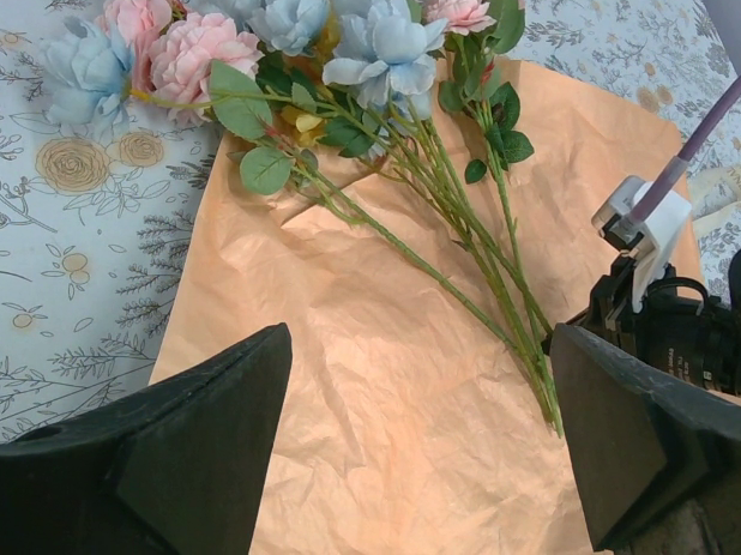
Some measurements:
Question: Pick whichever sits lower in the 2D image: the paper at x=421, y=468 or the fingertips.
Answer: The paper at x=421, y=468.

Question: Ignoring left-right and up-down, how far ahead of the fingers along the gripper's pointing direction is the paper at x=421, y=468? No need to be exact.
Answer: 5 centimeters.

